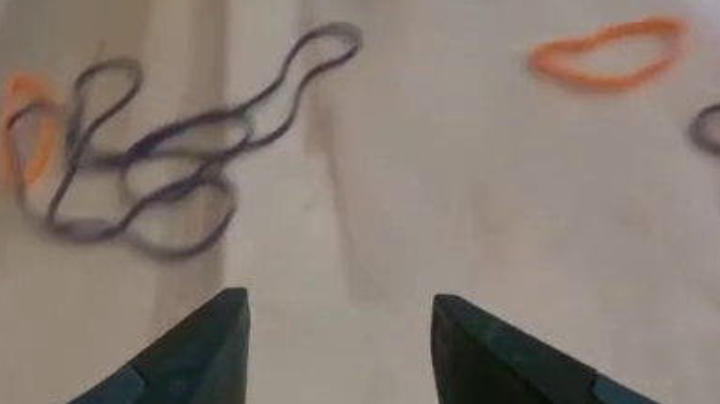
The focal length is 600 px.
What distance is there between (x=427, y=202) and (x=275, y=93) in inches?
3.74

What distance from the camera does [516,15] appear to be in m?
0.317

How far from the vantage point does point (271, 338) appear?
0.650 ft

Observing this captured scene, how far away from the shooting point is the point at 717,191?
0.237 m

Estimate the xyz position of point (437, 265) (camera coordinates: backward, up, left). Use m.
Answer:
(-0.216, -0.023, -0.026)

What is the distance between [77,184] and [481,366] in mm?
213

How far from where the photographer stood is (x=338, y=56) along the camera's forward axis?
29.9cm

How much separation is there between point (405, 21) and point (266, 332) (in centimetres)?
18.9

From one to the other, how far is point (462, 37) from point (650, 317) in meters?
0.162

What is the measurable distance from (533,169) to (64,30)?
0.863 ft

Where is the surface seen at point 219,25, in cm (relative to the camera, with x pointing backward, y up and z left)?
(-32.2, 9.6, 7.7)

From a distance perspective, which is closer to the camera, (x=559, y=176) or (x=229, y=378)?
(x=229, y=378)

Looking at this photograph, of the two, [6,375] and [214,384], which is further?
[6,375]

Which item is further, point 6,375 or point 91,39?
point 91,39

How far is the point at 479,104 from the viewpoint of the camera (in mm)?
273

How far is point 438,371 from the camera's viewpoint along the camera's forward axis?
102mm

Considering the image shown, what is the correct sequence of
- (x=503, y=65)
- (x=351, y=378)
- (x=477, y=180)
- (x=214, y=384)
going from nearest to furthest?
(x=214, y=384)
(x=351, y=378)
(x=477, y=180)
(x=503, y=65)

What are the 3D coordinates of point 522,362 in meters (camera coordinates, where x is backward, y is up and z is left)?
(-0.080, -0.021, -0.021)

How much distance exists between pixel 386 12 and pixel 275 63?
0.069 m

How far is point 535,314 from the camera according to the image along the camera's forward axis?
20.4 cm

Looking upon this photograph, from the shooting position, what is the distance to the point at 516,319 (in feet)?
0.663

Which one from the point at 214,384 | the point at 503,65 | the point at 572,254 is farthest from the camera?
the point at 503,65

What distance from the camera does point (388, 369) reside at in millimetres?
191
